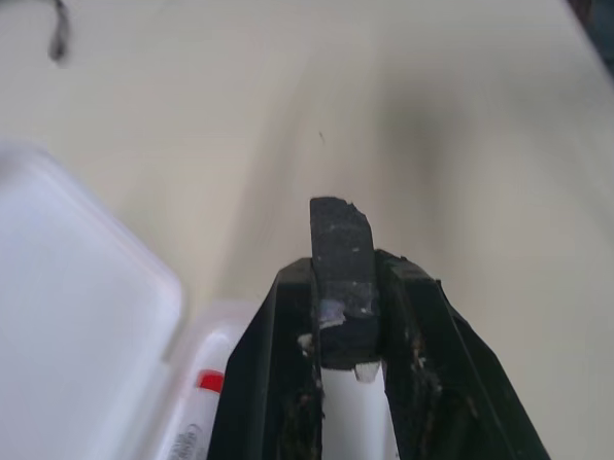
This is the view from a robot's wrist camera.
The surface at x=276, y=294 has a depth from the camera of 7.5 centimetres.
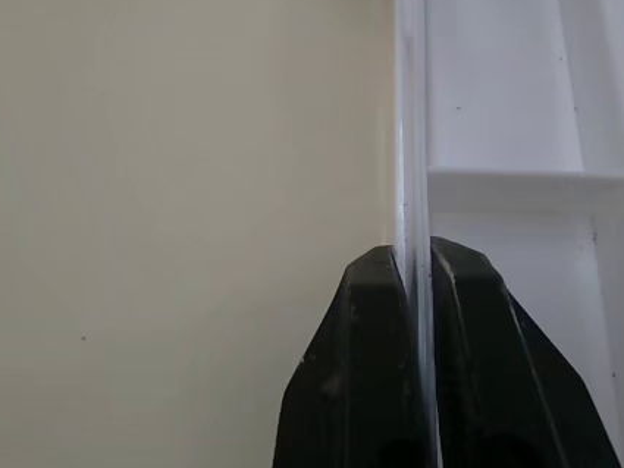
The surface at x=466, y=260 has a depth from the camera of 8.0 centimetres.
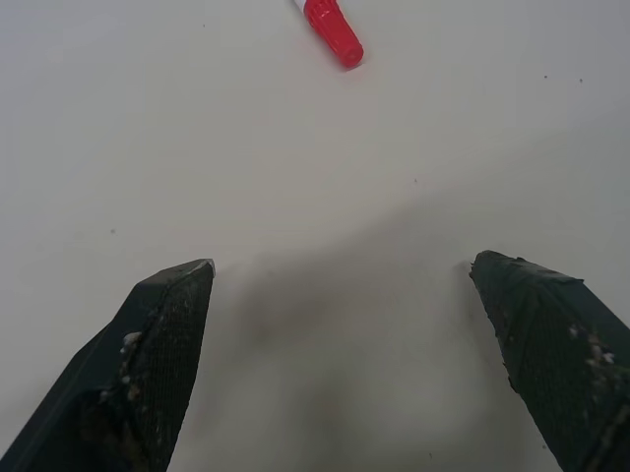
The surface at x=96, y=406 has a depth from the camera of 5.5 centimetres.
